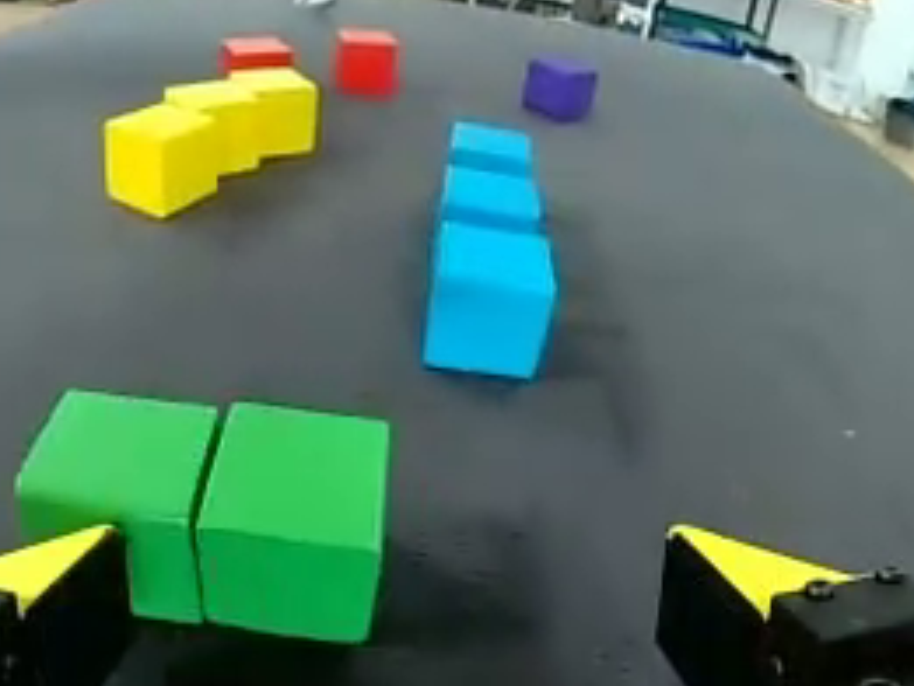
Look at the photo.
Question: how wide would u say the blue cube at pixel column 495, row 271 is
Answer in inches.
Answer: 1.3 in

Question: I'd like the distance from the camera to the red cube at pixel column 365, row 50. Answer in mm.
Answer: 393 mm

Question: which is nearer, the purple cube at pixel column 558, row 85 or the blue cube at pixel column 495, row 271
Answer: The blue cube

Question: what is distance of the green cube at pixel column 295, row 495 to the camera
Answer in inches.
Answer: 4.5 in

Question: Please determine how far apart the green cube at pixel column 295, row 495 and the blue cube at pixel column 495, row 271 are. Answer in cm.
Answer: 9.2 cm

